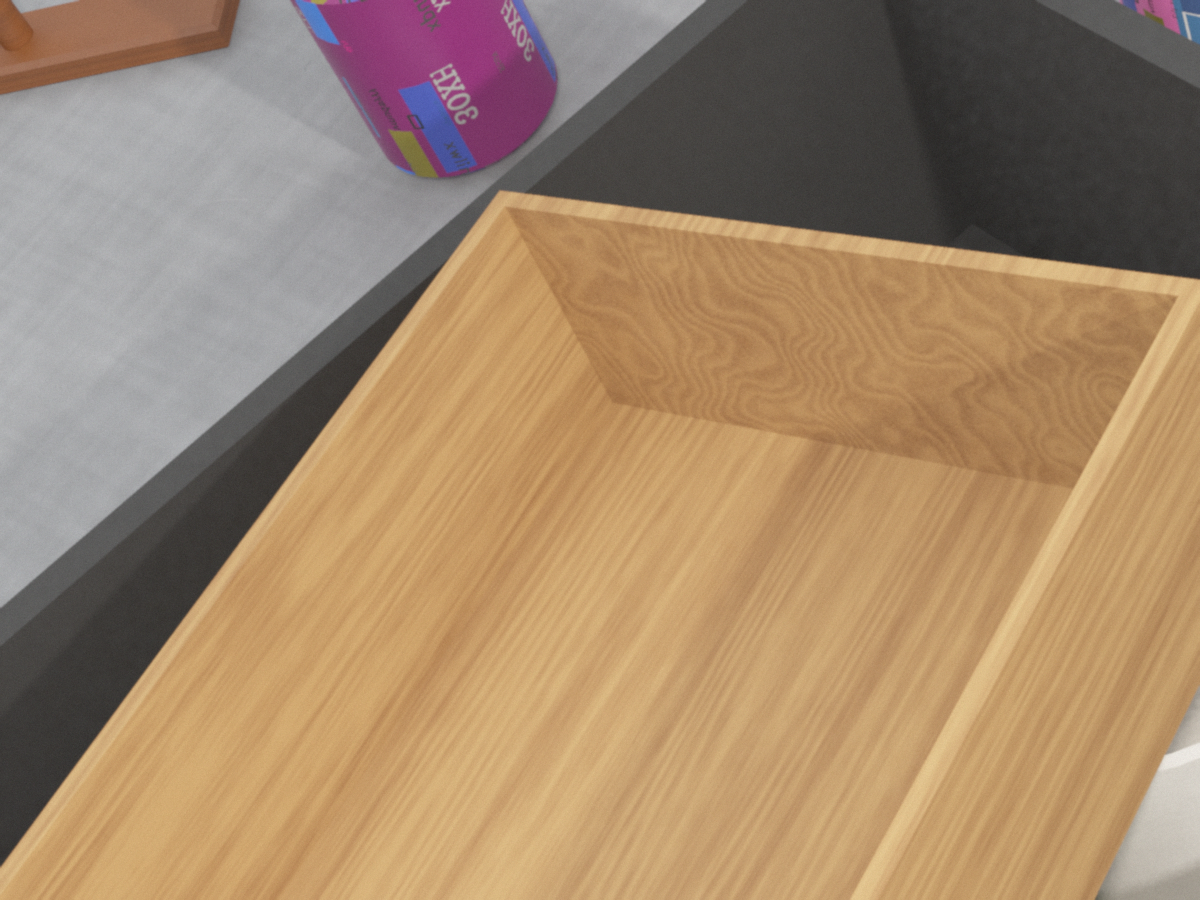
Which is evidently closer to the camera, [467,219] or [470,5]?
[467,219]

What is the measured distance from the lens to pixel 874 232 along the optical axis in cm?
65.8

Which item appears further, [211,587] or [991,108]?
[991,108]

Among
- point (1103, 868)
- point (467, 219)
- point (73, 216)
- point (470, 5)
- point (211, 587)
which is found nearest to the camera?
point (1103, 868)

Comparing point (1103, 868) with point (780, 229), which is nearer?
point (1103, 868)

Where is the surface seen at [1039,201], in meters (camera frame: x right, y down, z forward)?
(0.111, -0.062, 0.633)

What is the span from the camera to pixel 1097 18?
0.545 m

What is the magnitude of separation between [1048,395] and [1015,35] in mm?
115

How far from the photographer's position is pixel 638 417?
0.582 m

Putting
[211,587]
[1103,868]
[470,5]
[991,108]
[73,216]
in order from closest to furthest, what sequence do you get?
[1103,868] < [211,587] < [991,108] < [470,5] < [73,216]

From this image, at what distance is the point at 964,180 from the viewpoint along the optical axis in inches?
26.10

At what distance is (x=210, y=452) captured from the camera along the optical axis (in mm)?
562

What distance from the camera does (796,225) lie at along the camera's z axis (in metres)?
0.638

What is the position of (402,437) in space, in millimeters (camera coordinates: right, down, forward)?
(-42, -3, 532)

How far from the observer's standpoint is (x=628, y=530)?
559 millimetres

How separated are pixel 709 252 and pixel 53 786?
0.199 m

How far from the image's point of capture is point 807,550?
0.534 metres

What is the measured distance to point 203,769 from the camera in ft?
1.643

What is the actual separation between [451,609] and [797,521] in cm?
7.9

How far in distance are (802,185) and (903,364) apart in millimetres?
127

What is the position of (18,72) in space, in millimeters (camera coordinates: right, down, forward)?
(-199, -129, 861)

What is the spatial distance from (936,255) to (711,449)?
0.098 meters
